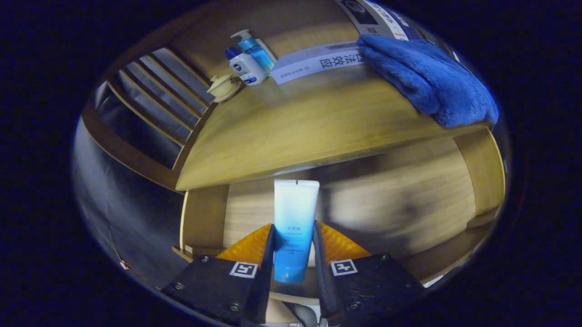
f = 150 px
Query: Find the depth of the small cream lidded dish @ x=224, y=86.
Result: About 27.1 cm.
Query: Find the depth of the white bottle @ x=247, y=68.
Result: About 23.3 cm.
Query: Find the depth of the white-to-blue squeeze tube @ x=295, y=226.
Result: About 12.1 cm.
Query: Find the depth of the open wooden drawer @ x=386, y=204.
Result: About 17.6 cm.
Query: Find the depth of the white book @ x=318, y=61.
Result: About 17.8 cm.
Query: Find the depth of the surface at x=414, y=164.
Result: About 17.3 cm.
